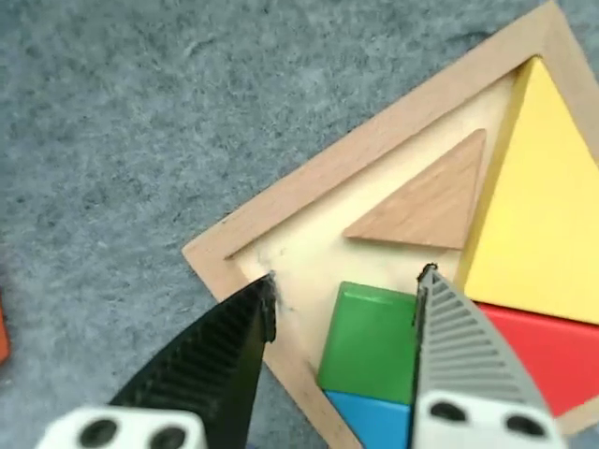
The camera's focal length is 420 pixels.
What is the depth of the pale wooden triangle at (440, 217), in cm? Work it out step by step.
Actual size ~ 2.6 cm
Endpoints: (411, 178), (462, 247)
Size in the image = sqrt((462 - 411)**2 + (247 - 178)**2) = 86 px
Depth = focal length * actual size / size in the image = 420 * 2.6 / 86 = 12.7 cm
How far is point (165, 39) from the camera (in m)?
0.121
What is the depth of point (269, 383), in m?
0.146
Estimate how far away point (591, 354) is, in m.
0.129
